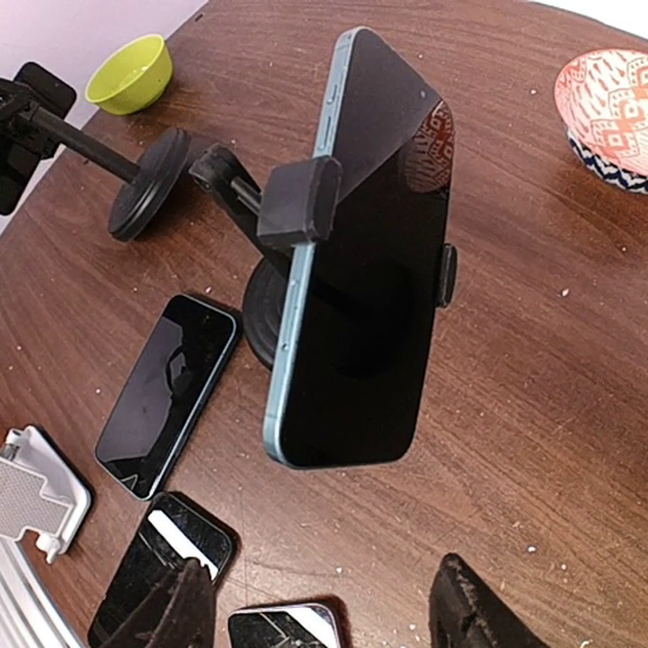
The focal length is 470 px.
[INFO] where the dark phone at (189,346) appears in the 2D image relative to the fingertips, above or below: above
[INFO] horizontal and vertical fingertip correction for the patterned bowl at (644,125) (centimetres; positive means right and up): (23.7, 11.8)
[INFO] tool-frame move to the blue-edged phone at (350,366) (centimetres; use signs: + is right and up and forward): (1.0, 1.9, 6.3)
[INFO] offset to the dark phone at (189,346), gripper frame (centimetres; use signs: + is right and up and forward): (-9.0, -5.7, 23.4)
